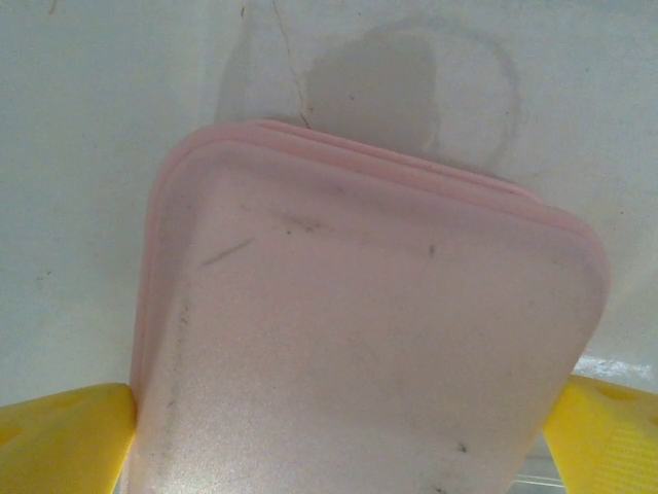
Operator: Tell me the distance between the camera and the flat frosted-pink plastic pencil case seen at <360, 341>.
[A] 84 millimeters
[B] 269 millimeters
[C] 124 millimeters
[D] 182 millimeters
Robot: A
Operator: how far is it the spot at pixel <504, 138> to the flat frosted-pink plastic pencil case seen at <360, 341>
[A] 56 millimeters
[B] 110 millimeters
[C] 28 millimeters
[D] 14 millimeters
Robot: A
Operator: Is the camera more than 39 millimeters away from the spot at pixel <369, 436>?
[A] No
[B] Yes
Robot: B
Operator: Measure the spot at pixel <498, 189> to the spot at pixel <298, 360>, straight line.
[A] 40 millimeters
[B] 28 millimeters
[C] 58 millimeters
[D] 20 millimeters
Robot: C
